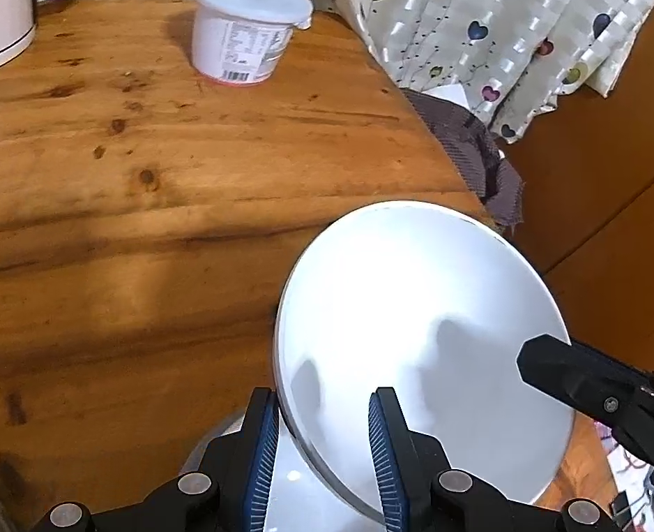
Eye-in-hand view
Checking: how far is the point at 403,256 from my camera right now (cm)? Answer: 15.7 centimetres
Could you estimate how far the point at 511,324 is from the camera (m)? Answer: 0.159 metres
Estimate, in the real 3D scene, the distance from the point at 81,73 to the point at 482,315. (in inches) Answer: 15.6 inches
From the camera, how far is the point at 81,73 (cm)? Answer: 33.0 centimetres
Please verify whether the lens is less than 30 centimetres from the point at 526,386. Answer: yes
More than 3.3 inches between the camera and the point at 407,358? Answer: yes
